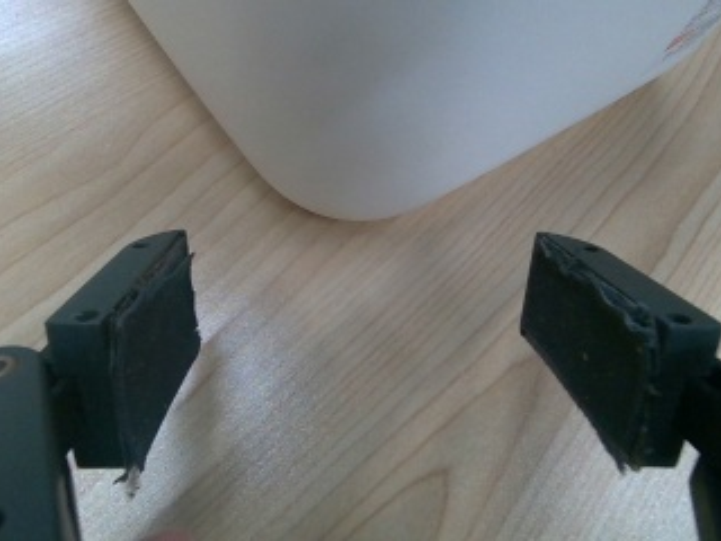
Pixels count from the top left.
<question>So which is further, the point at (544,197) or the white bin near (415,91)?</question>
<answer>The point at (544,197)</answer>
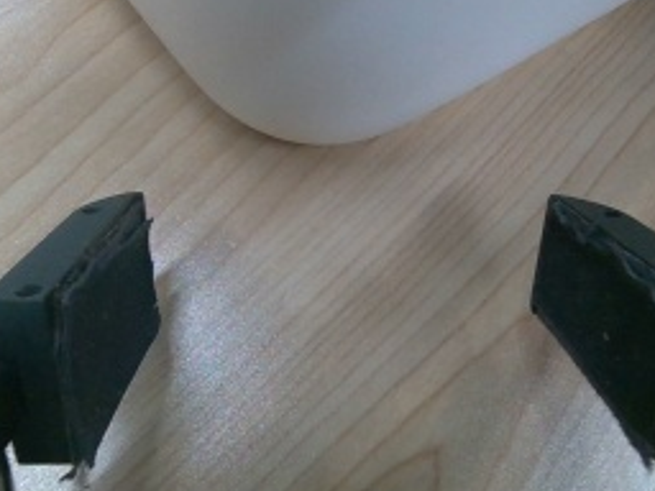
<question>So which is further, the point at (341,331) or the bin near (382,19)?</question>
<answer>The point at (341,331)</answer>
